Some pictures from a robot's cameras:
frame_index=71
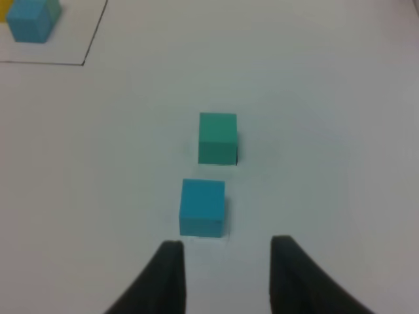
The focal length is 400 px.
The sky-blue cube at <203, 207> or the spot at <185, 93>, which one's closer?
the sky-blue cube at <203, 207>
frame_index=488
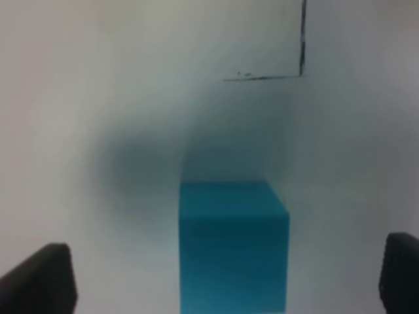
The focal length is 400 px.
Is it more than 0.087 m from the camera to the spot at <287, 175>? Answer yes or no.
yes
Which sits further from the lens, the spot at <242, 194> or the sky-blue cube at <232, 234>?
the spot at <242, 194>
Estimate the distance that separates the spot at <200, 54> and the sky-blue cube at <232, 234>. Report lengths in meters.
approximately 0.077 m
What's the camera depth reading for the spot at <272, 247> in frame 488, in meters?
approximately 0.142 m
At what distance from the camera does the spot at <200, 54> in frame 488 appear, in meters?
approximately 0.168 m
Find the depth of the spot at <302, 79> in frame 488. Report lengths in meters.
approximately 0.173 m
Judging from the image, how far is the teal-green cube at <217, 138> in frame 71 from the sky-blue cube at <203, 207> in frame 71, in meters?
approximately 0.083 m
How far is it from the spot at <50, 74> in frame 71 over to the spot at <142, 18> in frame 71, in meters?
approximately 0.170 m
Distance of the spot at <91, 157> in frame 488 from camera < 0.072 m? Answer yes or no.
no
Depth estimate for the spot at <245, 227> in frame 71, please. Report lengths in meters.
approximately 0.396 m
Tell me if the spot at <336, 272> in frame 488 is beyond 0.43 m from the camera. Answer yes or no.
no
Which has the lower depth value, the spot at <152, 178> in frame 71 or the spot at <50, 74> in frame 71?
the spot at <152, 178> in frame 71
